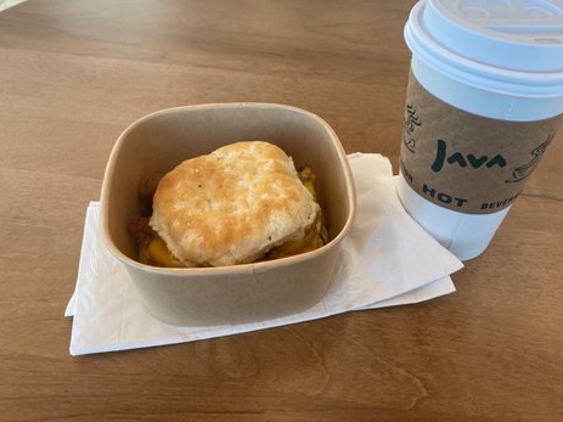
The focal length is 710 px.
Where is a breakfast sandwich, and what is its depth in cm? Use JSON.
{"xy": [232, 209], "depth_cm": 36.5}
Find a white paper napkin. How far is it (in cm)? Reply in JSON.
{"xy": [358, 277], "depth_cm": 39.7}
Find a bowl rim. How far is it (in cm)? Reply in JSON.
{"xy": [231, 268], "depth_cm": 32.9}
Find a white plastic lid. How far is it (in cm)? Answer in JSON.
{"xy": [510, 34], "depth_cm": 32.9}
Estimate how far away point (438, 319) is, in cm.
38.7
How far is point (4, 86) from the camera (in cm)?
53.1
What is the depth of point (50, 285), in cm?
39.8
